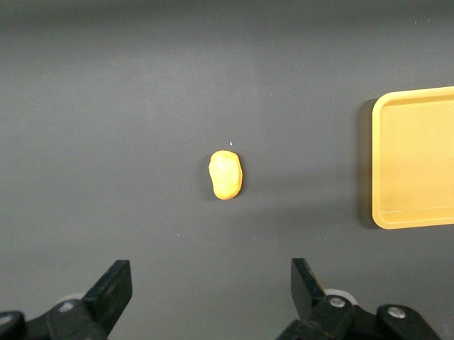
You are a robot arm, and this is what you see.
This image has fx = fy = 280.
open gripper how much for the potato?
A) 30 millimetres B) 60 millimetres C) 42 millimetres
B) 60 millimetres
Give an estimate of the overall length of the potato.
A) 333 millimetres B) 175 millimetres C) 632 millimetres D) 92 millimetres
D) 92 millimetres
